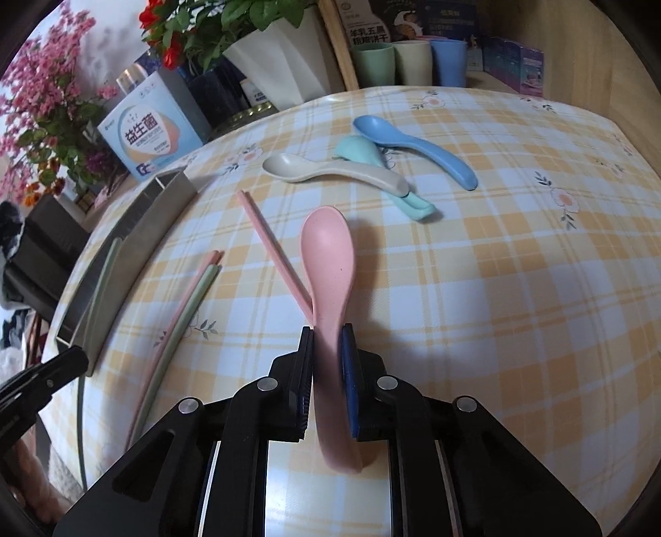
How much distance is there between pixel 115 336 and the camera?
0.196 metres

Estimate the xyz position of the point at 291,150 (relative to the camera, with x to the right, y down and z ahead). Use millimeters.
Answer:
(-41, -146, 275)

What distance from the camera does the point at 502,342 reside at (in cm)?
10.6

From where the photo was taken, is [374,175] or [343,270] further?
[374,175]

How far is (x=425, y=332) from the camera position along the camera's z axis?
124 mm

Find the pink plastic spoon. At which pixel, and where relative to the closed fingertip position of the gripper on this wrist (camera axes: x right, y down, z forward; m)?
(328, 252), offset (0.000, -0.049, 0.014)

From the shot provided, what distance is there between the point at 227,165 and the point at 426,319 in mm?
314

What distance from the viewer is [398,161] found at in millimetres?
209

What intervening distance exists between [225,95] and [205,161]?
0.316m

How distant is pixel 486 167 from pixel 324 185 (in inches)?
5.81

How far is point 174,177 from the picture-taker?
0.254 meters

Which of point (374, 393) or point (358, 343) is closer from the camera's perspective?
point (374, 393)

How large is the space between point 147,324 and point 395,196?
236 mm

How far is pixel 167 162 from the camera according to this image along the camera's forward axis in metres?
0.520

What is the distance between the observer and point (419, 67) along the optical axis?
0.300 meters

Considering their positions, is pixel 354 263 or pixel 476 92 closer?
pixel 354 263

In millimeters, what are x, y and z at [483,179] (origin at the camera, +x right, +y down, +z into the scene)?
(129, -78, 169)

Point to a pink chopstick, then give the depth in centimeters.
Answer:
(269, 244), 19.1 centimeters

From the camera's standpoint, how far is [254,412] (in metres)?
0.064
